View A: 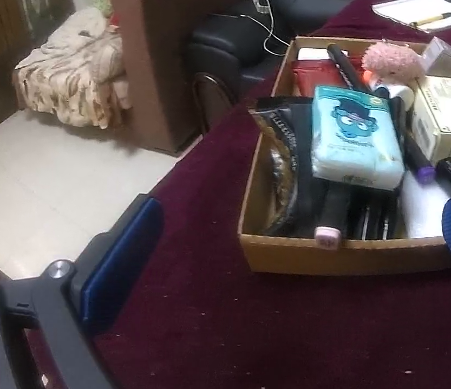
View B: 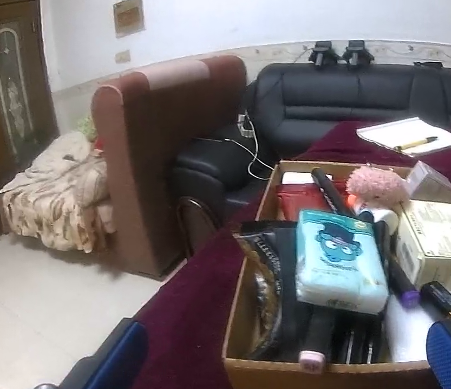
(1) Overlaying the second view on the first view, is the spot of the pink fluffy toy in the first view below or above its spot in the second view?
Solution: above
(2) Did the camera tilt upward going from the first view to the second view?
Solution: yes
